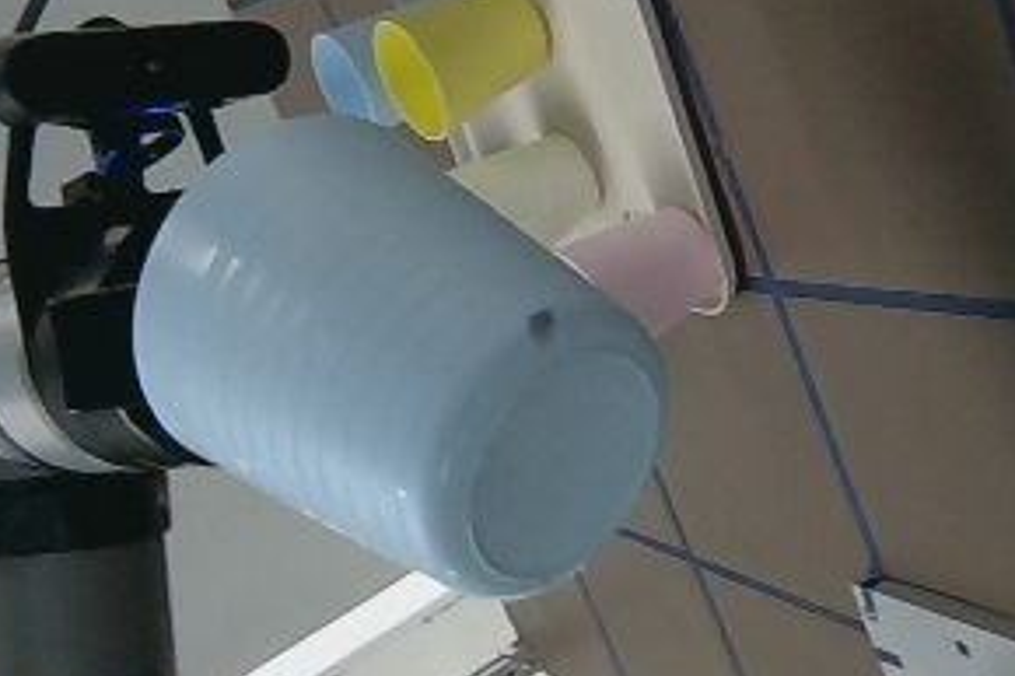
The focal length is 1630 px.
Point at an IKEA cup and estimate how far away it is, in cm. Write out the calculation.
Pixel: (358, 341)
Opposite edges: (165, 220), (638, 486)
Span in the image = √((638 - 165)² + (486 - 220)²) = 543 px
Physical span ≈ 12.3 cm
Depth = focal length × physical span / span in the image = 1630 × 12.3 / 543 = 36.9 cm
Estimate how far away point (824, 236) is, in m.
0.827
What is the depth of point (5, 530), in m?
0.514
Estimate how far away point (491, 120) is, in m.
1.092
